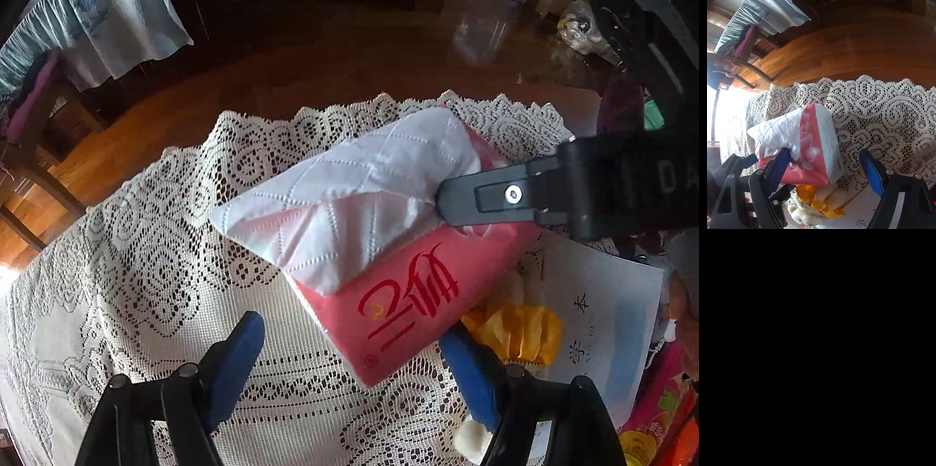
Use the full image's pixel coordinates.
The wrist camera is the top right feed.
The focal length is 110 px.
Quick one: the chair at (744, 65) or the yellow ribbon at (820, 202), which is farther out from the camera? Tell me briefly.
The more distant is the chair.
Calculate the distance from the pack at (816, 150) to the chair at (744, 65). Tell me briefly.
About 1041 millimeters, straight-line.
Could you work out the distance between the tissue at (774, 130) and the spot at (915, 117)? Tell me briefly.
approx 175 millimeters
